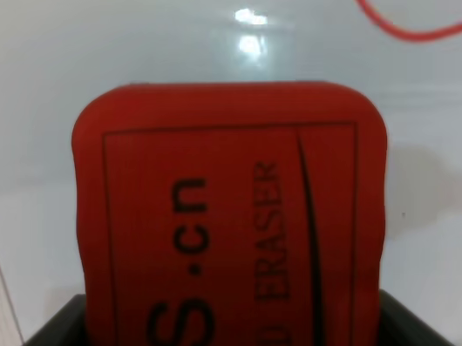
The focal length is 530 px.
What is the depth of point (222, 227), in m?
0.096
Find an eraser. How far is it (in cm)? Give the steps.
Pixel: (230, 220)
Endpoints: (78, 234), (383, 234)
Apparent size = 383 - 78 = 305 px
True size ≈ 5.6 cm
Depth = focal length · true size / apparent size = 530 · 5.6 / 305 = 9.7 cm
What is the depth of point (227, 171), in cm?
9.4
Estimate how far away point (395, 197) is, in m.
0.174
